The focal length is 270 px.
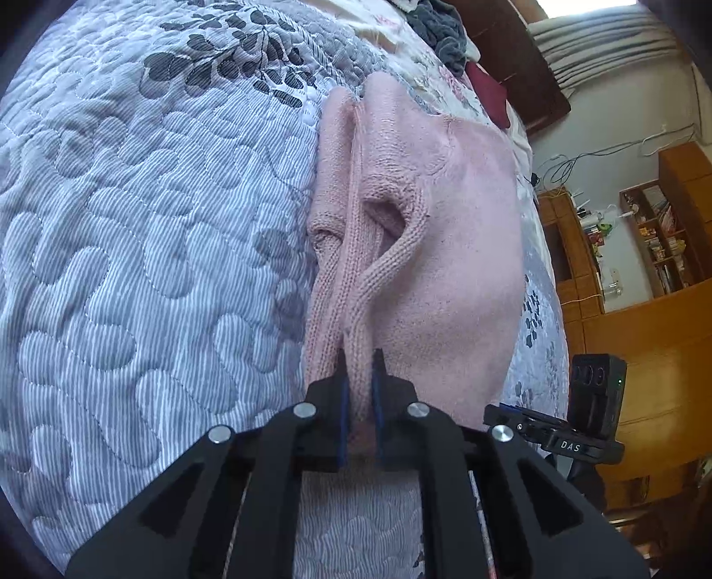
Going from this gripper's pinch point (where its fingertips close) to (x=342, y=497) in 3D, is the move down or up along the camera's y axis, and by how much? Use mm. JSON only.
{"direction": "down", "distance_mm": 72}

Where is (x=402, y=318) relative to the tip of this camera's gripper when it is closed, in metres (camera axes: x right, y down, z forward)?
(0.022, -0.022, 0.002)

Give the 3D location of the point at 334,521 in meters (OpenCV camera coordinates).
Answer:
(-0.012, 0.118, 0.104)

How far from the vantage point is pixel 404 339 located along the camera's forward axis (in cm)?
13.2

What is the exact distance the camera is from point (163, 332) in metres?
0.08

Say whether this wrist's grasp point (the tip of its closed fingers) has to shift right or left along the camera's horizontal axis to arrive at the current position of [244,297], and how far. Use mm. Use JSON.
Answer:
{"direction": "left", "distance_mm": 48}

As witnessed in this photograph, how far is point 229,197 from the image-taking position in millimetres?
115

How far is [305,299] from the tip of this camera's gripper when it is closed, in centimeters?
4.1

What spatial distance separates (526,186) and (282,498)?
4.167ft

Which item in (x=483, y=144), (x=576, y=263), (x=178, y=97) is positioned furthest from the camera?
(x=576, y=263)

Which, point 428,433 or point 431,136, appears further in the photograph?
point 431,136

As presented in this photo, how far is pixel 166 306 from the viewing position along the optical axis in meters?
0.08

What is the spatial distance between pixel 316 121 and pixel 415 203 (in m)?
0.12

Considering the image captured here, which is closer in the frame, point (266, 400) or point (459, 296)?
point (266, 400)

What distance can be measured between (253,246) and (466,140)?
22.5 cm

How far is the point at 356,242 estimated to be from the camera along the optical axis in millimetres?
136

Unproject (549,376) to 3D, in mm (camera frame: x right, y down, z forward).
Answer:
(434, 189, 487)

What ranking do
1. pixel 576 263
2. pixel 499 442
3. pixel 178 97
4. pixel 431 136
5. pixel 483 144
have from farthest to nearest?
pixel 576 263 > pixel 483 144 > pixel 431 136 > pixel 178 97 > pixel 499 442

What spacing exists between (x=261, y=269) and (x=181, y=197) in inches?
1.99

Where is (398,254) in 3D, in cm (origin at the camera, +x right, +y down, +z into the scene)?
(1.9, -1.8, 12.4)

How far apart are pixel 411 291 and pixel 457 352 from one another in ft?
0.18

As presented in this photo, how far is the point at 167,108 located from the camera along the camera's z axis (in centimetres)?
9.4

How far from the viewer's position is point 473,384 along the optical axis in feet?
0.56

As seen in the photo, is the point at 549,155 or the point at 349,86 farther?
the point at 549,155

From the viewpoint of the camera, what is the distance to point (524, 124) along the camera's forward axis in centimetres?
132.6

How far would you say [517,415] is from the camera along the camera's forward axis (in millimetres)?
198

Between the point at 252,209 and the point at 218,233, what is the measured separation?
0.080 feet
